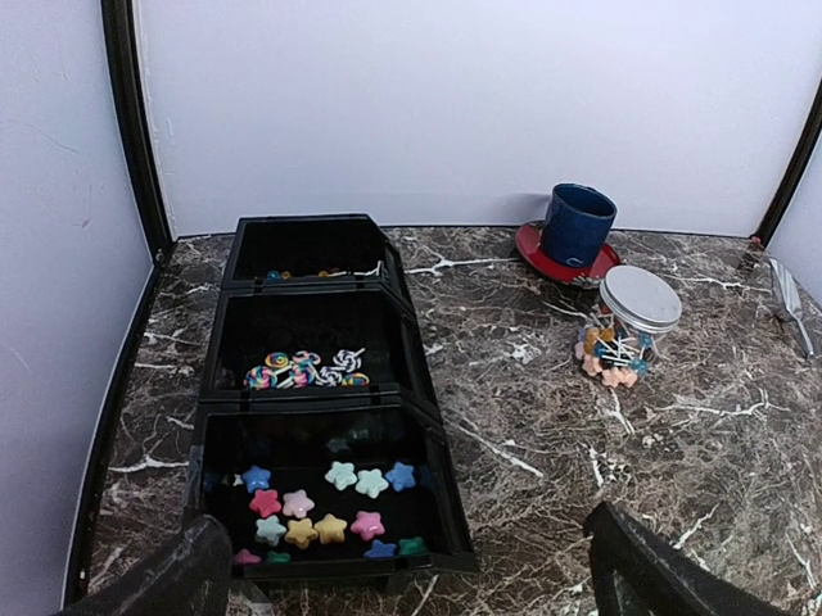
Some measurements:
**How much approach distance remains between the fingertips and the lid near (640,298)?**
28.1 cm

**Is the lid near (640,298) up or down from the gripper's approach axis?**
Down

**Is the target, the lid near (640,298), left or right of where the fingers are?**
Right

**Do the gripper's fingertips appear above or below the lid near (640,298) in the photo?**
Below

